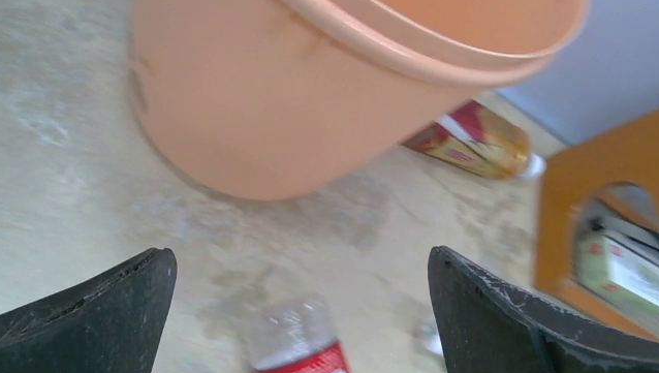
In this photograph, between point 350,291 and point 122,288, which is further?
point 350,291

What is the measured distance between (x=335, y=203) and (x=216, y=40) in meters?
0.24

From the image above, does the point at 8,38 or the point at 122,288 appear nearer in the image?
the point at 122,288

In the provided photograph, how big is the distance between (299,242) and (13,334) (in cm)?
31.3

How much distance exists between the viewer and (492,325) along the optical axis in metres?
0.10

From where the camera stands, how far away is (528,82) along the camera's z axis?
0.60 meters

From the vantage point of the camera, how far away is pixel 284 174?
302mm

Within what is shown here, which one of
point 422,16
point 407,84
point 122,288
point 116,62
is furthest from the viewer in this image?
point 116,62

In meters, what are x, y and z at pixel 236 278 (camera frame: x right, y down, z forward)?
(-0.074, 0.072, 0.350)

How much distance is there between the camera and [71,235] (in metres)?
0.30

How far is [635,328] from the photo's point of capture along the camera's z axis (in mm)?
546

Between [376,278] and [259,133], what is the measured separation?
0.22m

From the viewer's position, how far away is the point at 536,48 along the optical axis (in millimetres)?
229

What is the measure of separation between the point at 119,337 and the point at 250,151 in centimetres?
17.8

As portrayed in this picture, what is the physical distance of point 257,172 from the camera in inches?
11.93

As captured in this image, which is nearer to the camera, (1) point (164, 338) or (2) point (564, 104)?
(1) point (164, 338)

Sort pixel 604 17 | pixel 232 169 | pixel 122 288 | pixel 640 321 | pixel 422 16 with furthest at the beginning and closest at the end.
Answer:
1. pixel 640 321
2. pixel 604 17
3. pixel 422 16
4. pixel 232 169
5. pixel 122 288

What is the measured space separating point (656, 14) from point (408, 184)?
32.4 cm

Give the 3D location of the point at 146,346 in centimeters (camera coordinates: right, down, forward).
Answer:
(-5.1, 4.4, 12.2)

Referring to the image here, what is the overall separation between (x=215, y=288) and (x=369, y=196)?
0.577 ft

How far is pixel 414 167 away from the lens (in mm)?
484

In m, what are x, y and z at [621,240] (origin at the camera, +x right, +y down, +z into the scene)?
(0.355, 0.065, 0.543)

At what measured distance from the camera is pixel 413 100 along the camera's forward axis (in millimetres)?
203
